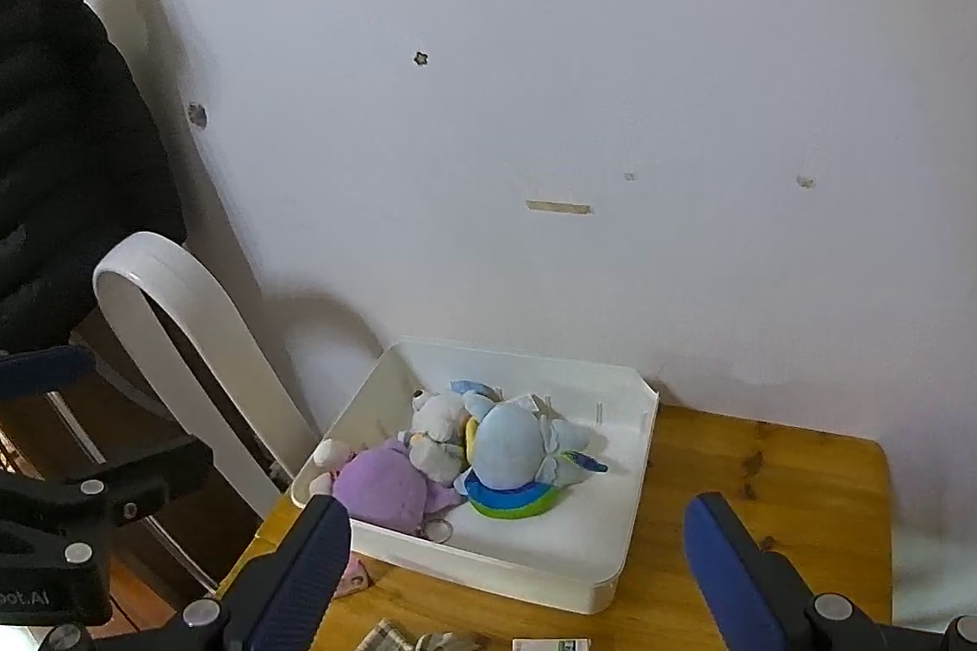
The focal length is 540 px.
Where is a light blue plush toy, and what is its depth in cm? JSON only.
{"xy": [522, 452], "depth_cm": 50.8}
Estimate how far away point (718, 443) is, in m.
0.551
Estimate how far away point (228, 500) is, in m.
0.892
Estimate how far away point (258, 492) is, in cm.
87.5
